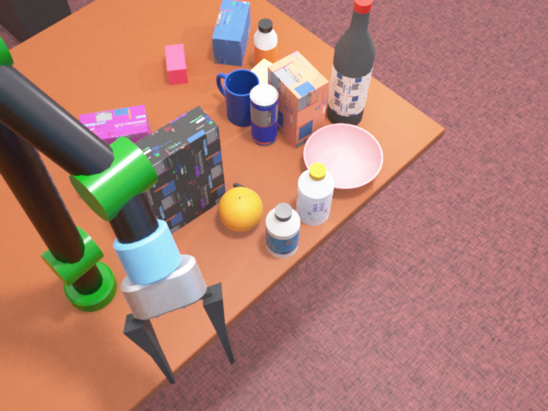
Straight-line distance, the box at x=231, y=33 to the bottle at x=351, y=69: 0.3 metres.
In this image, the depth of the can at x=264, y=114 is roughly 1.2 metres.
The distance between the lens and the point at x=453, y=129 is 2.2 metres.
